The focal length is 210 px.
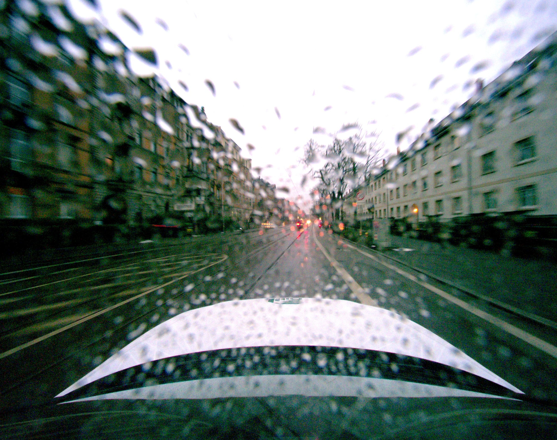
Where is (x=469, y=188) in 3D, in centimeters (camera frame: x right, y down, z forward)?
(1621, -258, 1810)

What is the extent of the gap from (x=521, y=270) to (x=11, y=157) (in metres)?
25.0

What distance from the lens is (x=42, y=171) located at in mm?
14540

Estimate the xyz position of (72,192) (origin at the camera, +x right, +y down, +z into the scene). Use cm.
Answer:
(-1660, -203, 1647)

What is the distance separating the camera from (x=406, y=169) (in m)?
30.6

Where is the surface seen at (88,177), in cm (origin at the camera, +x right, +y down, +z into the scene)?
(-1633, -343, 1758)

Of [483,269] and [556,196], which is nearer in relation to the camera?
[483,269]

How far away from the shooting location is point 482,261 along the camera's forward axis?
22.8 feet

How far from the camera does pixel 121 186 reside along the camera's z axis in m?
19.4

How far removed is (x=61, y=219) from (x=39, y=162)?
4147mm

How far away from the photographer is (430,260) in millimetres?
7359

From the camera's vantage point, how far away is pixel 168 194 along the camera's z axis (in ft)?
88.6

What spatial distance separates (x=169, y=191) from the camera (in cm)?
2739

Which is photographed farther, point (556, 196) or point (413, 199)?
point (413, 199)

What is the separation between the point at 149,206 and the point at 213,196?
44.9ft

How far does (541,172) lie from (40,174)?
31080mm

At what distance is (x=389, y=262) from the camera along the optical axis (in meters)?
7.50

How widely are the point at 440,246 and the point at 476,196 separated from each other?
11.1 metres

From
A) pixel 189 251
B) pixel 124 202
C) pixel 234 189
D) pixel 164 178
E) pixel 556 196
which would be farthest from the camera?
pixel 234 189

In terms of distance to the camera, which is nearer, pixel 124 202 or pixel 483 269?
pixel 483 269

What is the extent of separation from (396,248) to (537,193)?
10.4 meters

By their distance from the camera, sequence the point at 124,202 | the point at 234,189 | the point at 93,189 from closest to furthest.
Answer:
1. the point at 93,189
2. the point at 124,202
3. the point at 234,189

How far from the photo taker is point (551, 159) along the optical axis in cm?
1183
